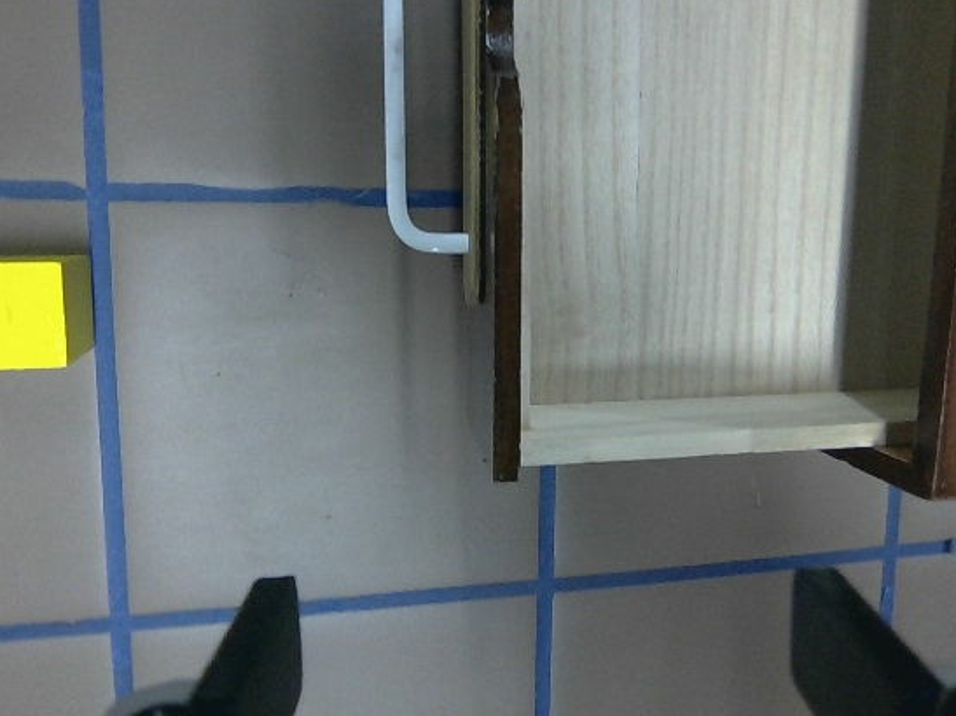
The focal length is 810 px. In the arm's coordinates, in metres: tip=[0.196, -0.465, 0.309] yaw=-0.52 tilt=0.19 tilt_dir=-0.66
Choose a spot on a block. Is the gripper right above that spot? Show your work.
Block: at (20, 309)
Going straight down, the gripper lands at: (399, 331)
Offset right in the image ~ -0.181 m
Offset up in the image ~ 0.025 m
Image right, in the arm's axes = (cos(yaw), sin(yaw)) = (cos(-0.52), sin(-0.52)) = (0.868, -0.497)
Image up, in the arm's axes = (-sin(yaw), cos(yaw)) = (0.497, 0.868)
Move = offset right * image right + offset up * image up = -0.181 * (0.868, -0.497) + 0.025 * (0.497, 0.868) = (-0.145, 0.112) m
Target = tip + move = (0.196, -0.465) + (-0.145, 0.112) = (0.051, -0.353) m
Length of the move = sqrt((-0.145)**2 + 0.112**2) = 0.183 m
Lined up (within 0.02 m)? 0.183 >= 0.02, so no
